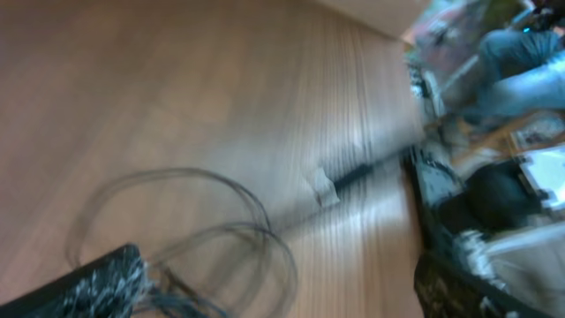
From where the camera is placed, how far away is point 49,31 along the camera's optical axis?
393 millimetres

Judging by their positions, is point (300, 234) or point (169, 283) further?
point (300, 234)

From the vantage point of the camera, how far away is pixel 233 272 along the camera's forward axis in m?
0.328

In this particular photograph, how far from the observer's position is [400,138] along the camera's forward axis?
1.861 ft

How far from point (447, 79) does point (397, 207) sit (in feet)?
7.274

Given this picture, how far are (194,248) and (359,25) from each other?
67.7 cm

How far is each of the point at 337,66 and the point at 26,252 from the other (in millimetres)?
570

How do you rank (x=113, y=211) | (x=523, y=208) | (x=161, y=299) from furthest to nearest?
(x=523, y=208)
(x=113, y=211)
(x=161, y=299)

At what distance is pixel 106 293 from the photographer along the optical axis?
77 millimetres

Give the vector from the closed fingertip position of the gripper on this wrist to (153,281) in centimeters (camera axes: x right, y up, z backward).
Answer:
(-13.3, -9.2, -19.9)

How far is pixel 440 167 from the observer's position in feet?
1.718

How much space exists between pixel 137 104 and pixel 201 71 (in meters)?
0.119

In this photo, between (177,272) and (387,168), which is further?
(387,168)

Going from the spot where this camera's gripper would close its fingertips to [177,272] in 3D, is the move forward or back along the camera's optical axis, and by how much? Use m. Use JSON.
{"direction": "forward", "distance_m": 0.212}

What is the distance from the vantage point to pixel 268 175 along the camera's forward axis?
0.410 meters

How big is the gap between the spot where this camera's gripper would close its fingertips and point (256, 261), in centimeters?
26.5

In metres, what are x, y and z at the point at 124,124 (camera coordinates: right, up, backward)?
(-0.205, 0.045, -0.367)

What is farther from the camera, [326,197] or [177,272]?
[326,197]

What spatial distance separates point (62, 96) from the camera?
35.5cm

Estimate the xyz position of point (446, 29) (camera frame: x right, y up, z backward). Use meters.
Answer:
(1.288, 1.026, -2.236)

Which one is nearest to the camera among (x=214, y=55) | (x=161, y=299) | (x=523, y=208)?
(x=161, y=299)

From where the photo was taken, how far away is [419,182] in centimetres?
49.6

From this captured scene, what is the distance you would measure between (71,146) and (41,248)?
11.7 cm

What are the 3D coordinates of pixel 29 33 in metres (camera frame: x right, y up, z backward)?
(-0.341, 0.170, -0.381)

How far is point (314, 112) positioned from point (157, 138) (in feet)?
0.866

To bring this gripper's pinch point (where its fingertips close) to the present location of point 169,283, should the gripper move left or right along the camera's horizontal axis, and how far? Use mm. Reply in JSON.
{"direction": "left", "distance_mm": 118}

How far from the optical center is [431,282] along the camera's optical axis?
8.6cm
